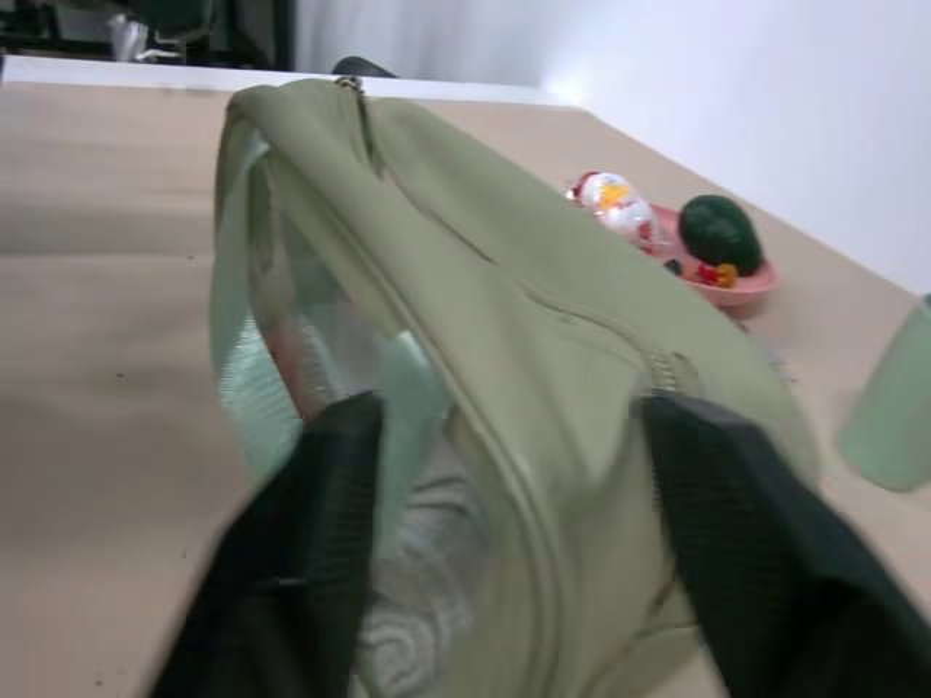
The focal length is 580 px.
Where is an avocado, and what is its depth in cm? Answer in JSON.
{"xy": [716, 229], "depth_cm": 52.4}
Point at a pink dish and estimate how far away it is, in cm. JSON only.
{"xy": [754, 287], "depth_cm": 49.8}
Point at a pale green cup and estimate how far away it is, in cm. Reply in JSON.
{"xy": [883, 439], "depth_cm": 33.1}
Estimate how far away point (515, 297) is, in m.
0.126
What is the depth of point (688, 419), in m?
0.084
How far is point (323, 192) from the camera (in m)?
0.149
